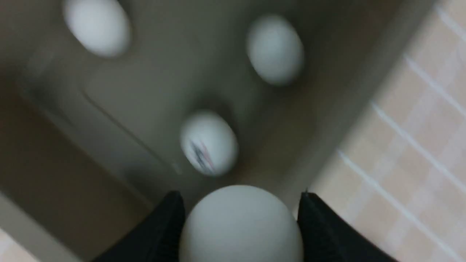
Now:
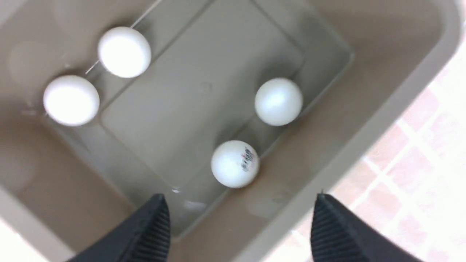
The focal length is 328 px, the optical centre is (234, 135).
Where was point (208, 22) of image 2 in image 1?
out of view
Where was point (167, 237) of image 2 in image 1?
on the gripper
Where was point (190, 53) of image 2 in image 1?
out of view
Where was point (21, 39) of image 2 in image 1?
out of view
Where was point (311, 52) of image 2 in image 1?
out of view
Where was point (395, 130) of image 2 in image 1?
[404, 65]
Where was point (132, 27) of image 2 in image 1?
out of view
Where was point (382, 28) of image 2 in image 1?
out of view
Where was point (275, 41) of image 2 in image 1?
out of view
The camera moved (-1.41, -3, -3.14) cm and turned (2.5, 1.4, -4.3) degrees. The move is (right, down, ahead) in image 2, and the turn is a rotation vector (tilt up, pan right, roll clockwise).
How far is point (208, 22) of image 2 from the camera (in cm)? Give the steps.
Match in image 1: out of view, so can't triangulate
Depth ≈ 29.3 cm
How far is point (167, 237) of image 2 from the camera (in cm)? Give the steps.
Match in image 1: it moves with the camera, so can't triangulate
Depth ≈ 11.1 cm
